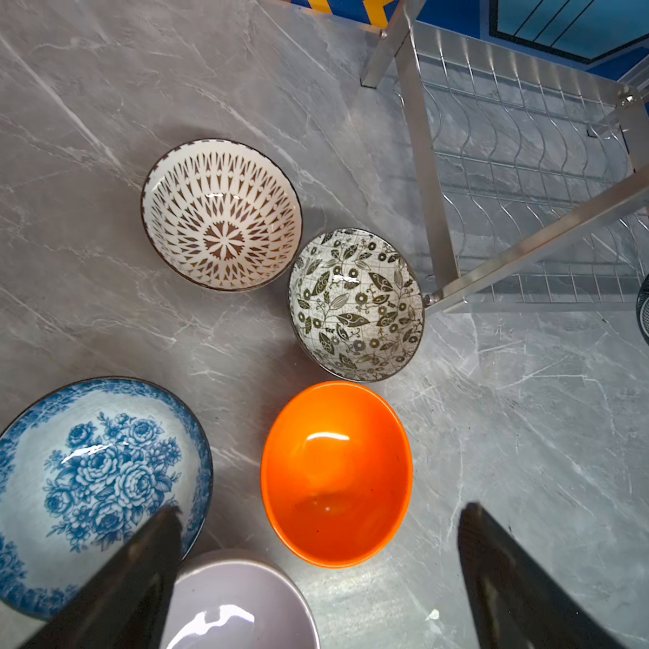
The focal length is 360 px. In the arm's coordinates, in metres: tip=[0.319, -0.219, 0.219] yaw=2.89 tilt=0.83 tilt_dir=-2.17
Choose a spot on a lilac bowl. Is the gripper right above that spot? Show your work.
Lilac bowl: at (237, 601)
Going straight down, the gripper lands at: (228, 469)
Gap right in the image ≈ 0.010 m
Gap up in the image ≈ -0.081 m
Image right, in the arm's axes = (cos(yaw), sin(yaw)) = (cos(2.89), sin(2.89)) = (-0.969, 0.249)
Image up, in the arm's axes = (-sin(yaw), cos(yaw)) = (-0.249, -0.969)
Move = gap right × image right + gap up × image up = 0.010 × (-0.969, 0.249) + (-0.081) × (-0.249, -0.969) = (0.010, 0.081) m
New position = tip + move = (0.319, -0.219) + (0.010, 0.081) = (0.329, -0.138) m
Distance to move = √(0.010² + 0.081²) = 0.082 m
Lined up (within 0.02 m)? 0.082 ≥ 0.02, so no
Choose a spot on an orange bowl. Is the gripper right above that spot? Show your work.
Orange bowl: at (338, 471)
Going straight down, the gripper lands at: (228, 469)
Gap right in the image ≈ 0.081 m
Gap up in the image ≈ -0.003 m
Image right, in the arm's axes = (cos(yaw), sin(yaw)) = (cos(2.89), sin(2.89)) = (-0.969, 0.249)
Image up, in the arm's axes = (-sin(yaw), cos(yaw)) = (-0.249, -0.969)
Move = gap right × image right + gap up × image up = 0.081 × (-0.969, 0.249) + (-0.003) × (-0.249, -0.969) = (-0.078, 0.023) m
New position = tip + move = (0.319, -0.219) + (-0.078, 0.023) = (0.241, -0.196) m
Distance to move = √((-0.078)² + 0.023²) = 0.081 m
Lined up (within 0.02 m)? 0.081 ≥ 0.02, so no
